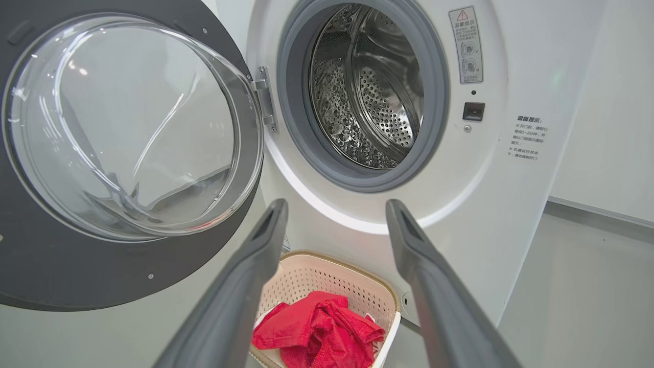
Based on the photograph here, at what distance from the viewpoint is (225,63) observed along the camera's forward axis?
427 millimetres

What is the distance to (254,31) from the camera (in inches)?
16.32

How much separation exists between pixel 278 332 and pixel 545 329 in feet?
1.700

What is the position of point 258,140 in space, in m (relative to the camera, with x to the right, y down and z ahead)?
(-0.143, -0.135, 0.525)

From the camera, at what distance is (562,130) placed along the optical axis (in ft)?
0.756

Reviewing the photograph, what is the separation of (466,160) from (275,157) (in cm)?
38.2

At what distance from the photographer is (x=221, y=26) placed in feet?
1.348

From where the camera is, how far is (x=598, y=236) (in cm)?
65.2

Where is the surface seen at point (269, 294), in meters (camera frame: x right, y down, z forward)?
(-0.122, 0.191, 0.527)

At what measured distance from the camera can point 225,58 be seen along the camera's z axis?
0.430 m

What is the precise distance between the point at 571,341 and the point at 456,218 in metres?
0.383

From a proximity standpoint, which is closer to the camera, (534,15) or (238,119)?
(534,15)

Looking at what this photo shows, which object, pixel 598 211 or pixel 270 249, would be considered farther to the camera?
pixel 598 211

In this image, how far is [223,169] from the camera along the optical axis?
46.9 cm

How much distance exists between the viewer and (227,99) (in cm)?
45.0

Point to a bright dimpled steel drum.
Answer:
(373, 101)

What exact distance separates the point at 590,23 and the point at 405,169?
9.22 inches

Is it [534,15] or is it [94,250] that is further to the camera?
[94,250]
